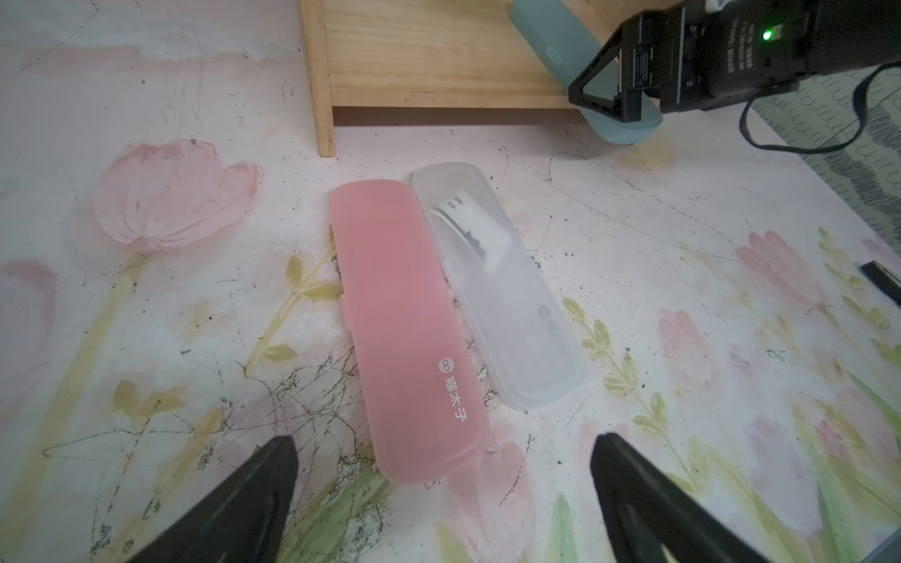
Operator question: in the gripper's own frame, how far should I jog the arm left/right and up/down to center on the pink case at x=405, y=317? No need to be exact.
Left by 3 centimeters and down by 4 centimeters
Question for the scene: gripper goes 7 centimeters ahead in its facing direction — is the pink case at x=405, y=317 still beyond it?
Yes
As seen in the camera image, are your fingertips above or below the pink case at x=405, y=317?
Below
